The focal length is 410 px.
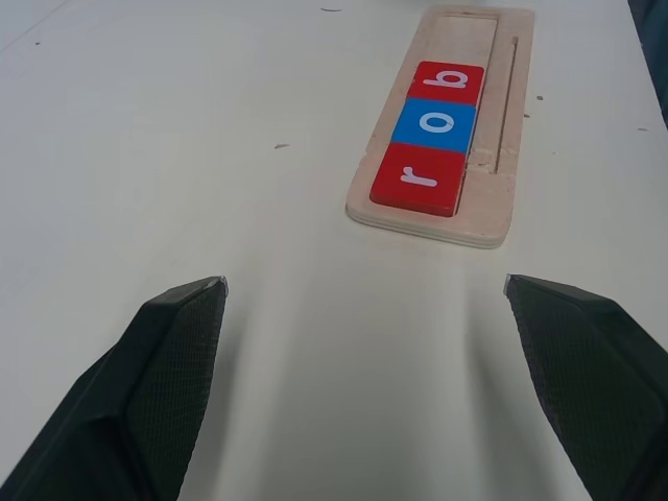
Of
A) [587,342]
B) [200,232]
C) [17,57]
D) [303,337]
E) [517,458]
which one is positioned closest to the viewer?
[587,342]

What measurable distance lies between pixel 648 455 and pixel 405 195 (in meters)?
0.102

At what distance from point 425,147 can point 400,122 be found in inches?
0.74

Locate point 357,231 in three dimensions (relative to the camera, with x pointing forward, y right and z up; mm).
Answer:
(152, 9, 8)

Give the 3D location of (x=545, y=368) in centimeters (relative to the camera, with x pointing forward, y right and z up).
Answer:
(8.6, 4.4, -2.4)

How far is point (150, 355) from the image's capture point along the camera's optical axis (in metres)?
0.066

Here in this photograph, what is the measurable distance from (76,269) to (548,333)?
0.155m

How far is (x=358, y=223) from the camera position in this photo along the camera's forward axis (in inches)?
6.07

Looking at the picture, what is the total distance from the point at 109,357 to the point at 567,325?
3.19 inches

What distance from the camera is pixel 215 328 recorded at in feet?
0.328

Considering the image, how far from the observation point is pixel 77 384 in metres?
0.063

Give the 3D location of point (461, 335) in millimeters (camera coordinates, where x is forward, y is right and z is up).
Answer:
(126, 39, -25)

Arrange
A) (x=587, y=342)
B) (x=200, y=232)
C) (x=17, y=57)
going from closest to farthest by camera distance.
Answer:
(x=587, y=342), (x=200, y=232), (x=17, y=57)

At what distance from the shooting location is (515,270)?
0.137 metres

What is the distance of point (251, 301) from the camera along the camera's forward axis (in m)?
0.138

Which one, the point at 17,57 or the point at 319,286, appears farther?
the point at 17,57

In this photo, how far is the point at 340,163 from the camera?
0.175 m

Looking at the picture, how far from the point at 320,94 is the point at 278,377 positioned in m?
0.143

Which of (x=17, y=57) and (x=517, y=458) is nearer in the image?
(x=517, y=458)

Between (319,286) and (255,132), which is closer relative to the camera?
(319,286)

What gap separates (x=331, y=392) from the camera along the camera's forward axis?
11.8 centimetres

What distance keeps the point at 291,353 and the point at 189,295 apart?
5.0 centimetres

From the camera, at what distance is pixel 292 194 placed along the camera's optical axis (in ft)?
0.543
